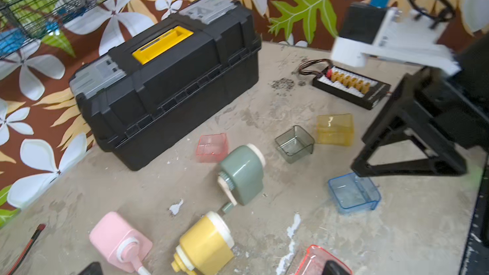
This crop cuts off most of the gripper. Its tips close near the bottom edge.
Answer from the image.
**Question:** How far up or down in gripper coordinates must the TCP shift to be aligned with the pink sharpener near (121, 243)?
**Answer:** For the arm to point straight at the pink sharpener near (121, 243), its up/down shift in the gripper frame is 6.9 in down.

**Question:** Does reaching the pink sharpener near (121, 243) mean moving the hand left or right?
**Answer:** Relative to the gripper, the pink sharpener near (121, 243) is on the left.

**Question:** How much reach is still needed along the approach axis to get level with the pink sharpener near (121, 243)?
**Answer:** The remaining forward travel before the fingers are even with the pink sharpener near (121, 243) is 6.7 in.

